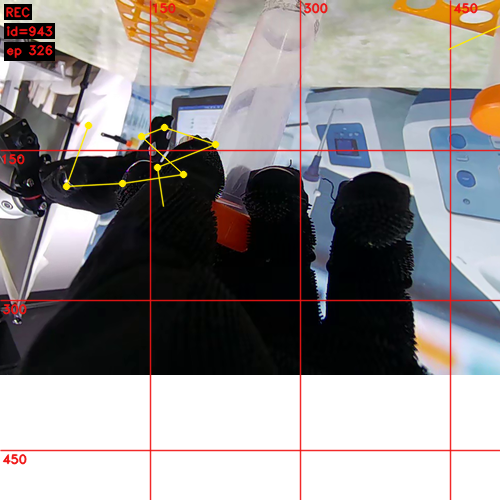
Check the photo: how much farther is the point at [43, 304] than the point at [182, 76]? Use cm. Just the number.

280.6

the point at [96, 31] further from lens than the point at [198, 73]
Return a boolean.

false

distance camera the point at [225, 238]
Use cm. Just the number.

12.4

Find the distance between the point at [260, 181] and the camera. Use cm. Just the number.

12.1

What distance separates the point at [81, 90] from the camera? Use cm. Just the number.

124.6

